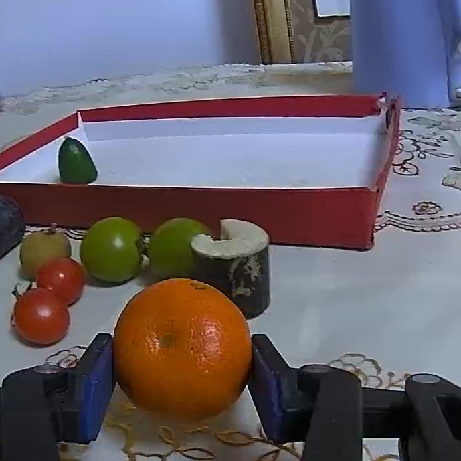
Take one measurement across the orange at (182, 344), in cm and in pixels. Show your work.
Actual size ≈ 3.6 cm
Endpoints: (164, 413), (200, 282)
Apparent size = √((200 - 164)² + (413 - 282)²) = 136 px
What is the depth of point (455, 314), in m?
0.19
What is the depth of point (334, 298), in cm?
22.1
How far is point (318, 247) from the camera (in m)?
0.26
